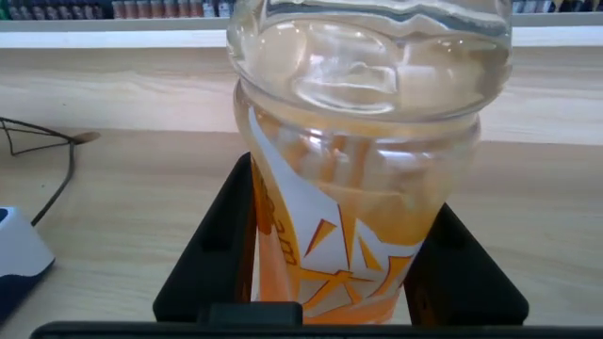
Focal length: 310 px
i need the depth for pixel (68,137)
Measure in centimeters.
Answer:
Maybe 53.1 centimetres.
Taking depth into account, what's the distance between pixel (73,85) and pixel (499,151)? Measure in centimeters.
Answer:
I get 69.3 centimetres.
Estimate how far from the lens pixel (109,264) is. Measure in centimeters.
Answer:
Roughly 30.1 centimetres from the viewpoint.
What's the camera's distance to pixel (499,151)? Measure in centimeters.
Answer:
Estimated at 44.2 centimetres.
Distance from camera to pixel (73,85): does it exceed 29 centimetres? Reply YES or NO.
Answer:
YES
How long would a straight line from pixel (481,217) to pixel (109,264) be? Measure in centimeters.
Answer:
I'd say 39.0 centimetres.
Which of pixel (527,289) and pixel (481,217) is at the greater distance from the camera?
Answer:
Pixel (481,217) lies farther out.
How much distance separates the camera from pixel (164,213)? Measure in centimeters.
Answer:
I'd say 36.1 centimetres.
